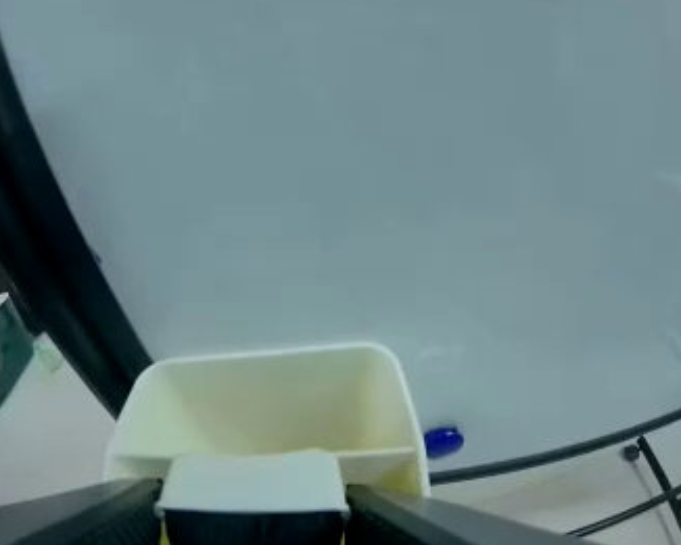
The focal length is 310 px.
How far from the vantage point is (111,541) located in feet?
0.131

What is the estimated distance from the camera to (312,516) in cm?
6.4

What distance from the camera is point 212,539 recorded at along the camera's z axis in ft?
0.192

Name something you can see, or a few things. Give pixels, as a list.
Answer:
- eraser (251, 502)

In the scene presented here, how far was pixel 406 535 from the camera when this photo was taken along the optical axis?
5.5cm

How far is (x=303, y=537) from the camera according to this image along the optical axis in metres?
0.063

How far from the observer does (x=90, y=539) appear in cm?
3.4

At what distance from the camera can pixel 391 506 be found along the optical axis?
0.218 ft
